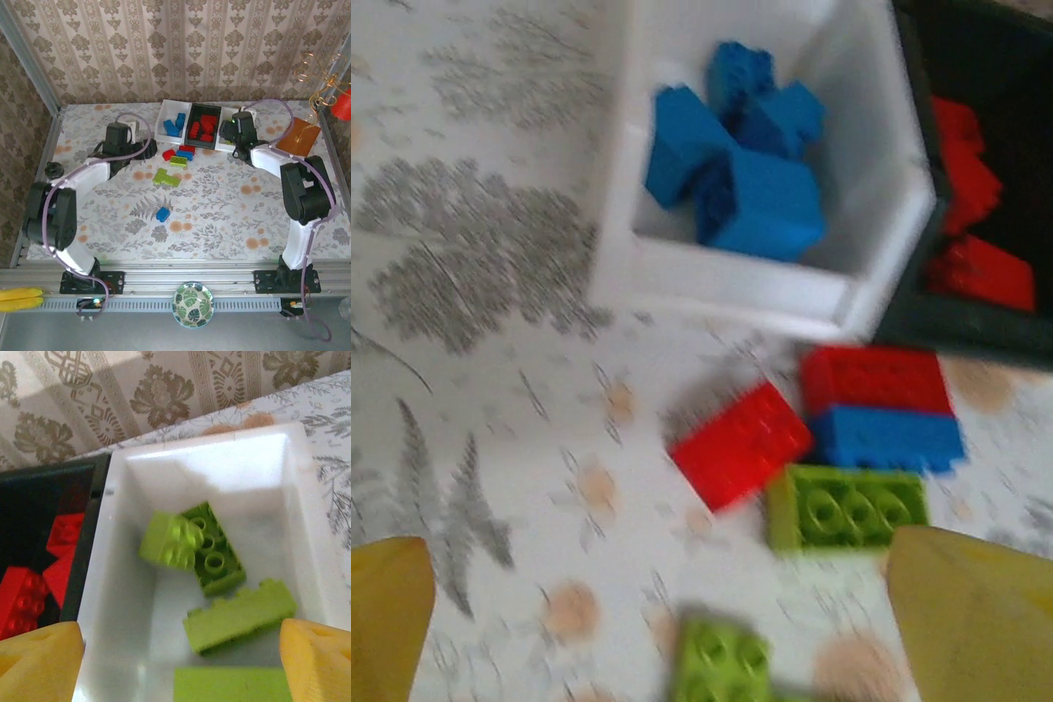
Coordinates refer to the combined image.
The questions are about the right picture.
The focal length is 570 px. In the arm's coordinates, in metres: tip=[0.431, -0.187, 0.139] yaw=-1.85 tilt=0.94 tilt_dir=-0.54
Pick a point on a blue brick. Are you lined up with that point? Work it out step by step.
Blue brick: pixel (888, 439)
Spot straight below the gripper: (545, 592)
Offset right in the image ≈ 0.128 m
Offset up in the image ≈ 0.055 m
Image right, in the arm's axes = (cos(yaw), sin(yaw)) = (cos(-1.85), sin(-1.85)) = (-0.276, -0.961)
Image up, in the arm's axes = (-sin(yaw), cos(yaw)) = (0.961, -0.276)
Move = offset right × image right + offset up × image up = 0.128 × (-0.276, -0.961) + 0.055 × (0.961, -0.276) = (0.018, -0.138) m
Goal = tip + move = (0.431, -0.187) + (0.018, -0.138) = (0.449, -0.325) m
Distance to move = √(0.018² + (-0.138)²) = 0.139 m
Lined up (within 0.02 m)? 0.139 ≥ 0.02, so no
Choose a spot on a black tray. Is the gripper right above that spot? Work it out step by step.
Black tray: pixel (994, 334)
Spot straight below the gripper: (545, 592)
Offset right in the image ≈ 0.187 m
Offset up in the image ≈ 0.106 m
Image right, in the arm's axes = (cos(yaw), sin(yaw)) = (cos(-1.85), sin(-1.85)) = (-0.276, -0.961)
Image up, in the arm's axes = (-sin(yaw), cos(yaw)) = (0.961, -0.276)
Move = offset right × image right + offset up × image up = 0.187 × (-0.276, -0.961) + 0.106 × (0.961, -0.276) = (0.050, -0.209) m
Goal = tip + move = (0.431, -0.187) + (0.050, -0.209) = (0.481, -0.396) m
Distance to move = √(0.050² + (-0.209)²) = 0.215 m
Lined up (within 0.02 m)? 0.215 ≥ 0.02, so no
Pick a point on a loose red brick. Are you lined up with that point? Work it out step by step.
Loose red brick: pixel (743, 443)
Spot straight below the gripper: (545, 592)
Offset right in the image ≈ 0.068 m
Offset up in the image ≈ 0.052 m
Image right, in the arm's axes = (cos(yaw), sin(yaw)) = (cos(-1.85), sin(-1.85)) = (-0.276, -0.961)
Image up, in the arm's axes = (-sin(yaw), cos(yaw)) = (0.961, -0.276)
Move = offset right × image right + offset up × image up = 0.068 × (-0.276, -0.961) + 0.052 × (0.961, -0.276) = (0.031, -0.080) m
Goal = tip + move = (0.431, -0.187) + (0.031, -0.080) = (0.462, -0.267) m
Distance to move = √(0.031² + (-0.080)²) = 0.086 m
Lined up (within 0.02 m)? 0.086 ≥ 0.02, so no
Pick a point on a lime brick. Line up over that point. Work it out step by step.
Lime brick: pixel (846, 507)
Spot straight below the gripper: (545, 592)
Offset right in the image ≈ 0.111 m
Offset up in the image ≈ 0.030 m
Image right, in the arm's axes = (cos(yaw), sin(yaw)) = (cos(-1.85), sin(-1.85)) = (-0.276, -0.961)
Image up, in the arm's axes = (-sin(yaw), cos(yaw)) = (0.961, -0.276)
Move = offset right × image right + offset up × image up = 0.111 × (-0.276, -0.961) + 0.030 × (0.961, -0.276) = (-0.002, -0.115) m
Goal = tip + move = (0.431, -0.187) + (-0.002, -0.115) = (0.429, -0.302) m
Distance to move = √((-0.002)² + (-0.115)²) = 0.115 m
Lined up before the move (within 0.02 m)? 0.115 ≥ 0.02, so no
